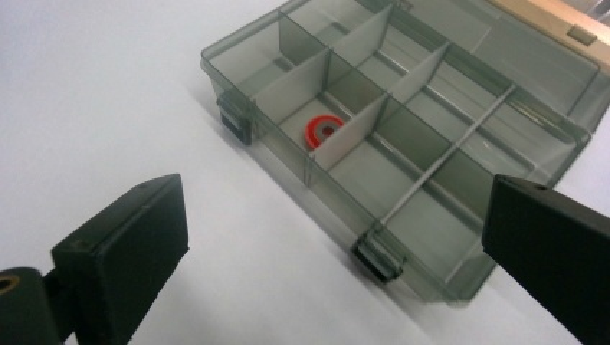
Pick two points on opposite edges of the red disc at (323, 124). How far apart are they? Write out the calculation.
Physical size ≈ 2.6 cm
Opposite edges: (306, 140), (334, 115)
Size in the image = √((334 − 306)² + (140 − 115)²) = 38 px
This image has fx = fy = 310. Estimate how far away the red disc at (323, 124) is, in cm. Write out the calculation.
Depth = focal length × physical size ÷ size in the image = 310 × 2.6 ÷ 38 = 21.2 cm
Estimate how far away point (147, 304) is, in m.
0.07
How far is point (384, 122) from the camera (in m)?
0.20
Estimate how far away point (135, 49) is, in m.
0.24
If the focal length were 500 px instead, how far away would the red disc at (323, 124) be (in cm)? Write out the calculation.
Depth = focal length × physical size ÷ size in the image = 500 × 2.6 ÷ 38 = 34.2 cm
